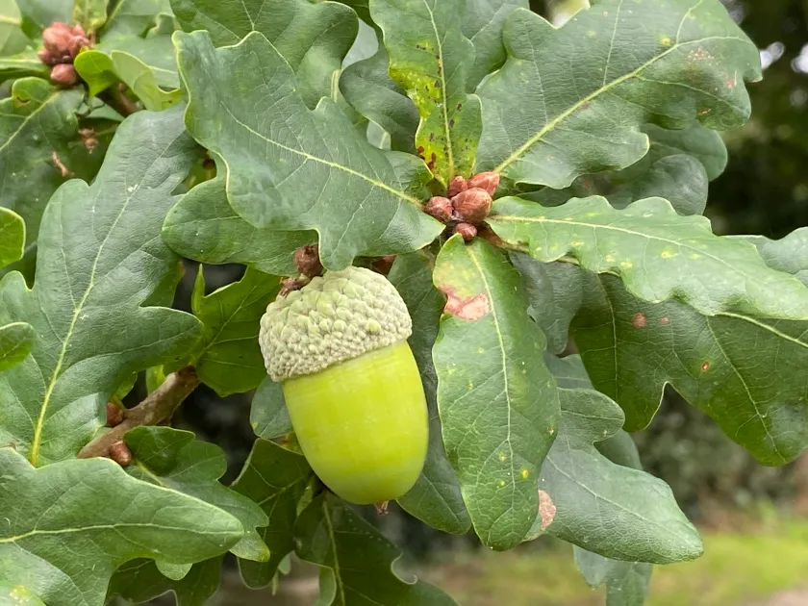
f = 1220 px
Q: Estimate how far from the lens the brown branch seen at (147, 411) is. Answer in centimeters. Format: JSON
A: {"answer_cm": 18.6}
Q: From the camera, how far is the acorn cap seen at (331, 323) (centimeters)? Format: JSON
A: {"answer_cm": 16.0}
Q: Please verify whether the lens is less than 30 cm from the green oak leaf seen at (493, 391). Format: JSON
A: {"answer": true}
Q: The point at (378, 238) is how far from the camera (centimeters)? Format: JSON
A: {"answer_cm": 16.0}
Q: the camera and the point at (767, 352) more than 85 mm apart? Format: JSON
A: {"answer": true}
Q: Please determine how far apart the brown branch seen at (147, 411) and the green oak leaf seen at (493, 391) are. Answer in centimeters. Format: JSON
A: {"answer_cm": 5.9}
